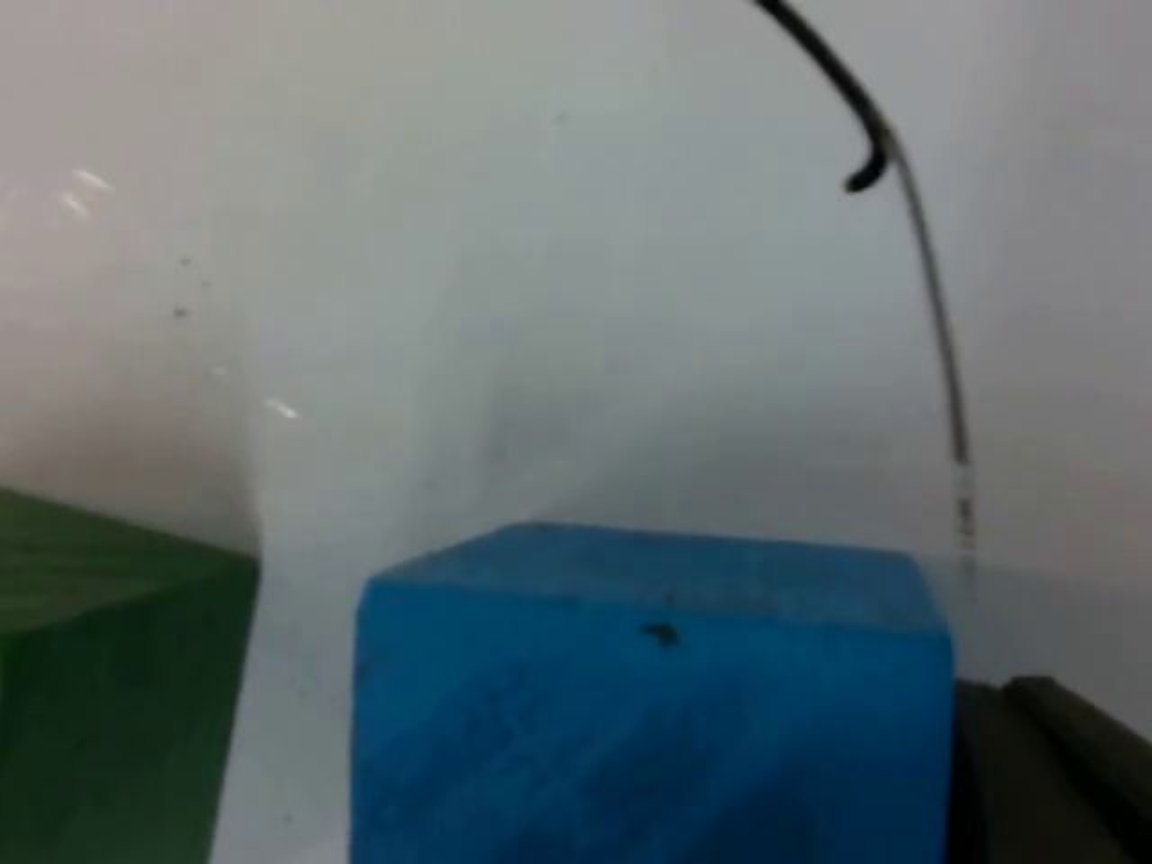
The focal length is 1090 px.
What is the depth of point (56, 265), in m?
0.157
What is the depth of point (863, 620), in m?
0.093
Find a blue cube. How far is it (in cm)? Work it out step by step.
Location: (652, 702)
Edges: (353, 694), (953, 694)
Size in pixels = 953 − 353 = 600 px
Actual size ≈ 5.0 cm
Depth = focal length × actual size ÷ size in pixels = 1090 × 5.0 ÷ 600 = 9.1 cm
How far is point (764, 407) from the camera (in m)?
0.137
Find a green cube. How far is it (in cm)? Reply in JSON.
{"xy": [108, 684], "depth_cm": 12.0}
